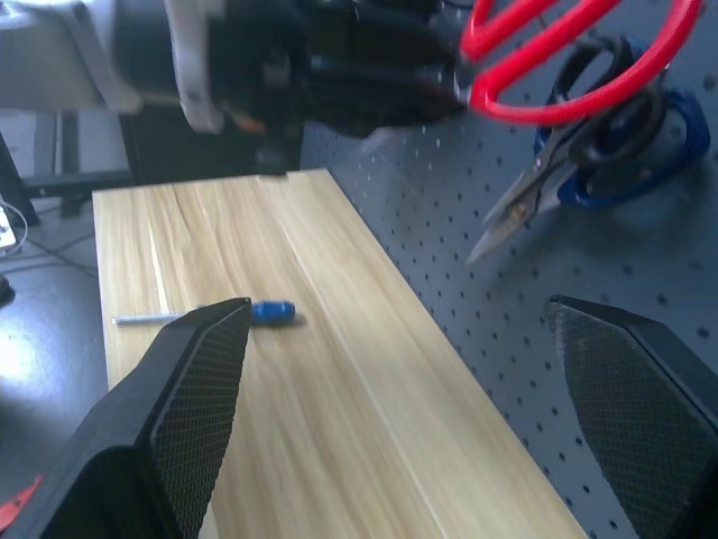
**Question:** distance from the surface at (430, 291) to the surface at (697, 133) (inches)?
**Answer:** 10.4 in

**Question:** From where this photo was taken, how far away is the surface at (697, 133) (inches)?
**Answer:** Roughly 7.6 in from the viewpoint.

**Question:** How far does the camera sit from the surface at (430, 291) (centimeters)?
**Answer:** About 43.3 cm from the camera.

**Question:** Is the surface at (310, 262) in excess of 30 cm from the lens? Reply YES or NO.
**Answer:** YES

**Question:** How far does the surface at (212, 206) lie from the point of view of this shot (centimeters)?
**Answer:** 53.9 cm from the camera.

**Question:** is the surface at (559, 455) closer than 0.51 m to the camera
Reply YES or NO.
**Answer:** YES

